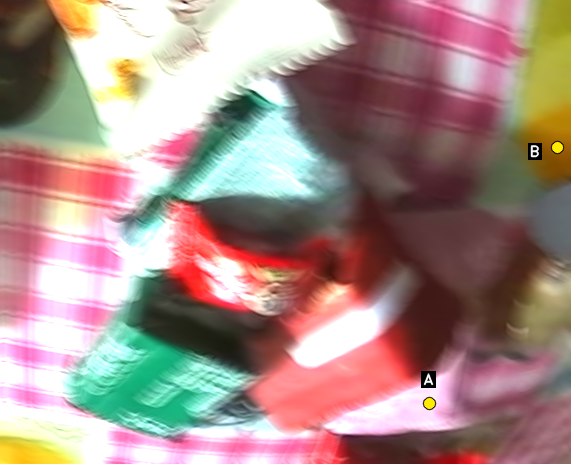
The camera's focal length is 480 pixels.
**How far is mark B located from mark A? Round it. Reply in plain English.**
My estimate is 11 centimetres.

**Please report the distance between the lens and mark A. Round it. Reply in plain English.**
That's 17 centimetres.

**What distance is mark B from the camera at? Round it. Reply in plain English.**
18 centimetres or so.

